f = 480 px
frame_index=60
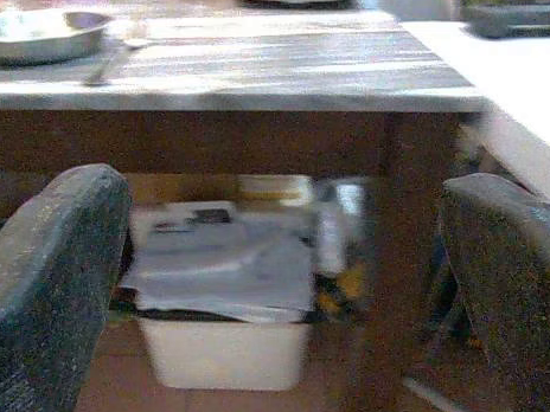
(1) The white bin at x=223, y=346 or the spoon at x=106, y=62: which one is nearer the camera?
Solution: The spoon
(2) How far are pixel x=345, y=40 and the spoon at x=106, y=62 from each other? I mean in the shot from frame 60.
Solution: 10.5 in
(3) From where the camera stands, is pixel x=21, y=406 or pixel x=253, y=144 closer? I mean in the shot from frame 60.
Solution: Pixel x=21, y=406
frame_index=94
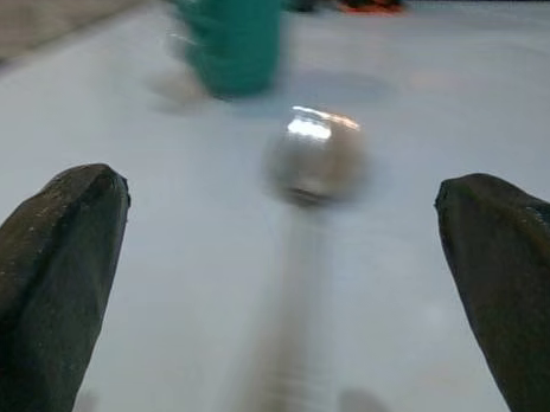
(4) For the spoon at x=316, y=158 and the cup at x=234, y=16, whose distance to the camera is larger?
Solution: The cup
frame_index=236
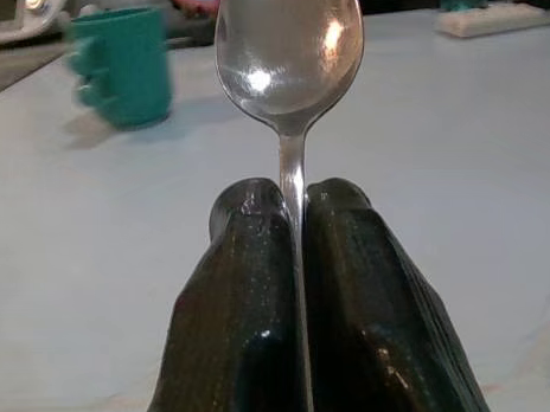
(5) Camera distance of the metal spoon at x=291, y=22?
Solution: 4.6 in
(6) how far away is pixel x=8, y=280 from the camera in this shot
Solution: 9.7 in
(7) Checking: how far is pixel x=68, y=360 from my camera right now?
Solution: 7.7 in
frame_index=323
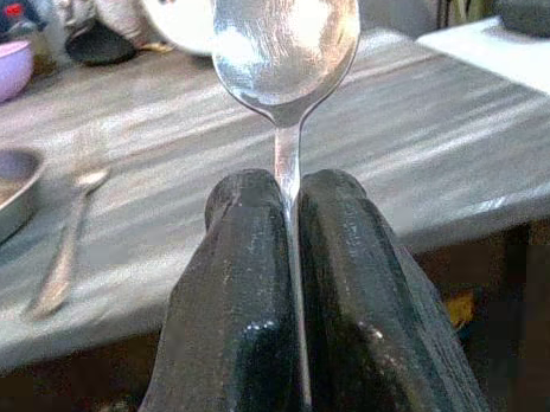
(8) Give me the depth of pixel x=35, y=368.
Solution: 9.1 in
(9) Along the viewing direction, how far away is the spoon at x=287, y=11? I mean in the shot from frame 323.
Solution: 4.6 in
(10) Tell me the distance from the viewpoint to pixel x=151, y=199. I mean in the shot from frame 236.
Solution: 12.0 in
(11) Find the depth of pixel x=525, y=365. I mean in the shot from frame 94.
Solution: 2.9 in
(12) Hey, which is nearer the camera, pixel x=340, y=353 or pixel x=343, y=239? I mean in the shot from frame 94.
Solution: Pixel x=340, y=353
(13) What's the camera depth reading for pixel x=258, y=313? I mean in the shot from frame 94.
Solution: 6.4 in
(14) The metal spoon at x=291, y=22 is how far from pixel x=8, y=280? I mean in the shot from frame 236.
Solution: 8.2 in
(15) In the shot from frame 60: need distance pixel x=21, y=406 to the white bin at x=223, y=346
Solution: 34.3 in
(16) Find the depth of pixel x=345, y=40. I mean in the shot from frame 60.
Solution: 21.5 in
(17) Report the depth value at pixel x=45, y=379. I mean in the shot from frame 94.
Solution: 2.6 in
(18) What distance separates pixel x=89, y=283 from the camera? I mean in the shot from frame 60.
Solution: 3.1 in
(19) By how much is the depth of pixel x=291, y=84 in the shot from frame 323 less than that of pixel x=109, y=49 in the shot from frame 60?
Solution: 15.2 in
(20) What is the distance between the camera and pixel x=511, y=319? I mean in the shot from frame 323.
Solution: 12.6 in
